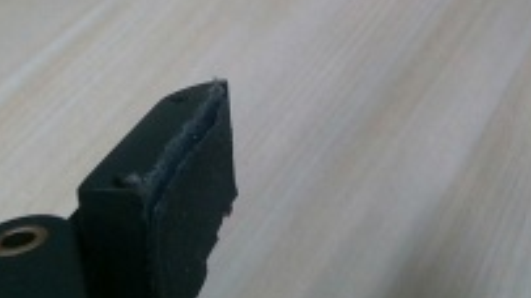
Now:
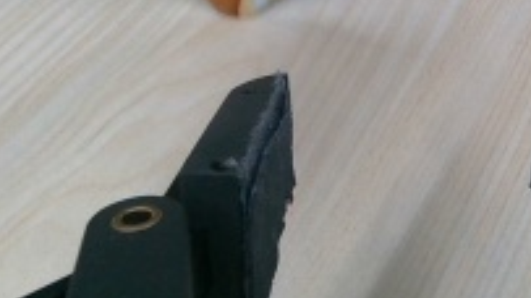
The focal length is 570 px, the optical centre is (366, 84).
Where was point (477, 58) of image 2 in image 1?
out of view
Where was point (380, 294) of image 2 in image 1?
[326, 27]
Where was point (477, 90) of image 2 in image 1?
out of view
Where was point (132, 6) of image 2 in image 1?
out of view
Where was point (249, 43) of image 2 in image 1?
out of view
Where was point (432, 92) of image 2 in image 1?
out of view
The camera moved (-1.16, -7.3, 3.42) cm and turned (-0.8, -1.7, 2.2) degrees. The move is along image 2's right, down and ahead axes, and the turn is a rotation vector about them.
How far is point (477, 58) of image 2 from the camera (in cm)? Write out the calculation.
In image 1: out of view, so can't triangulate
Depth ≈ 18.1 cm
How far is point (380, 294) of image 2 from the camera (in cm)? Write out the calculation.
In image 1: (326, 27)
Lens distortion: small
Without the rotation = (326, 27) rotated by (0.8, 1.7, -2.2) degrees = (341, 20)
Disparity in y = 20 - 294 = -274 px
Pixels from centre = 20 - 84 = -64 px
Depth = (focal length × move down - pixels from centre × move ahead) / disparity = (570 × (-7.3) - (-64) × 3.42) / (-274) = (-4161 - (-218.88)) / (-274) = -3942.12 / (-274) = 14.4 cm
